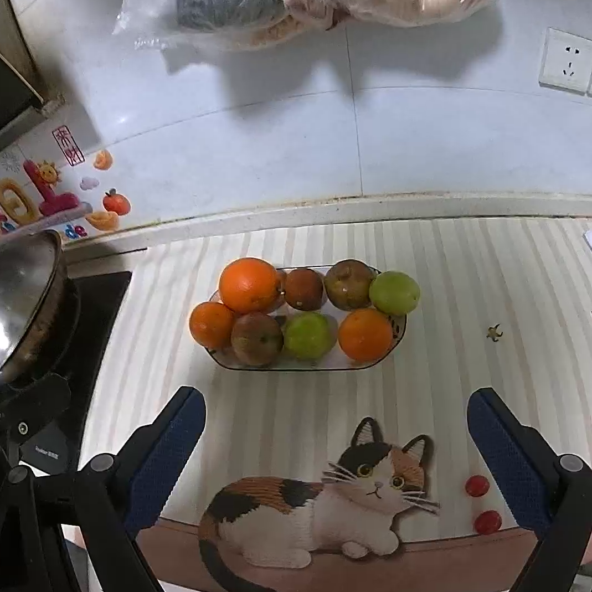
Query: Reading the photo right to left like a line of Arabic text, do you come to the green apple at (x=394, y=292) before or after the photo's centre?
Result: before
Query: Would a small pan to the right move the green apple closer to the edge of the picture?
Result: no
